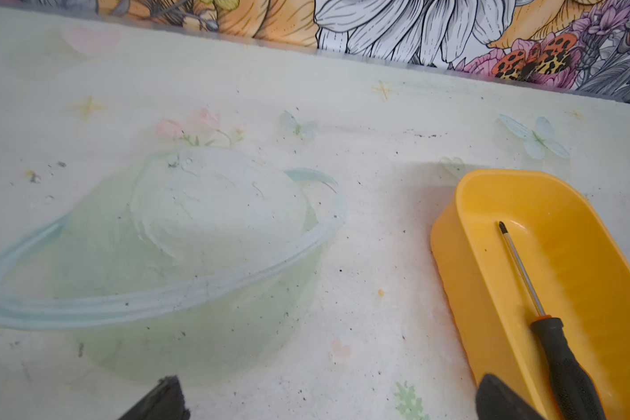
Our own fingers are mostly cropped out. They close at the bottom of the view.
L/R of the screwdriver at pixel (574, 390) w.r.t. gripper:
right
jaw tips to the screwdriver at pixel (574, 390) forward along the tool axis (cm):
10.0
